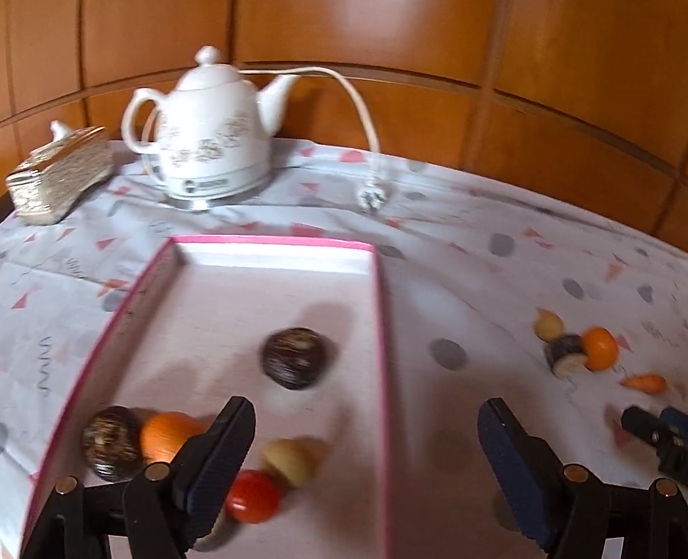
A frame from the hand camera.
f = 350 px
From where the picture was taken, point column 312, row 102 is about 46 cm away.
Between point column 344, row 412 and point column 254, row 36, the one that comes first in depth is point column 344, row 412.
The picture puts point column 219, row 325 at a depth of 24 cm.
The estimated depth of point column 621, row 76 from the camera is 31 cm.
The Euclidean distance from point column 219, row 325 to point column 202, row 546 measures 16 cm.
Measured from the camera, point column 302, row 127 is 49 cm away.
